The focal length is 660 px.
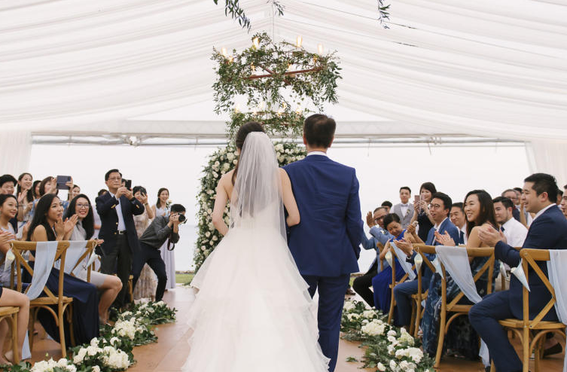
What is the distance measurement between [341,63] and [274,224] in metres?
7.14

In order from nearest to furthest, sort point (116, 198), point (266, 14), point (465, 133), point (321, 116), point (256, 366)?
point (256, 366) < point (321, 116) < point (116, 198) < point (266, 14) < point (465, 133)

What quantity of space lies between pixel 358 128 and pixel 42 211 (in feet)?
30.5

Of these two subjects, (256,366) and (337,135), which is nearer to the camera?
(256,366)

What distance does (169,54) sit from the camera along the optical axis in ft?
31.5

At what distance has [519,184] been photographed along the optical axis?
1458 cm

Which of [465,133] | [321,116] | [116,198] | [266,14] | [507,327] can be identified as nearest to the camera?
[321,116]

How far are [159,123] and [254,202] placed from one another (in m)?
10.4

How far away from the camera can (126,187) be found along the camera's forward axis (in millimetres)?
8301

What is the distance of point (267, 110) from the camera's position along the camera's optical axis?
348 inches

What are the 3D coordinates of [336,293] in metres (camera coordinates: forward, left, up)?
(3.81, -0.30, -0.61)

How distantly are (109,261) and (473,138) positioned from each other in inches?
368

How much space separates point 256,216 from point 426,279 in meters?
3.11

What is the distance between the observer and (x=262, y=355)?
322 centimetres

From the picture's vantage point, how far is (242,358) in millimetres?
3219

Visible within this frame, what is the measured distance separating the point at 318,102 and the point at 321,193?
5291 mm

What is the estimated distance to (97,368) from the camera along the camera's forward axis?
475cm

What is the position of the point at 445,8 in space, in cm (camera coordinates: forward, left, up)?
(746, -181, 199)

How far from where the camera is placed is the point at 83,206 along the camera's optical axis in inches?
238

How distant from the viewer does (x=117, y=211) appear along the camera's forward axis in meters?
7.80

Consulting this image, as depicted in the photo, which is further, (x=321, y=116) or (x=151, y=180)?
(x=151, y=180)

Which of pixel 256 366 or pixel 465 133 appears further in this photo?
pixel 465 133

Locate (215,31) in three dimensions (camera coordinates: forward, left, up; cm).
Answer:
(947, 98, 224)
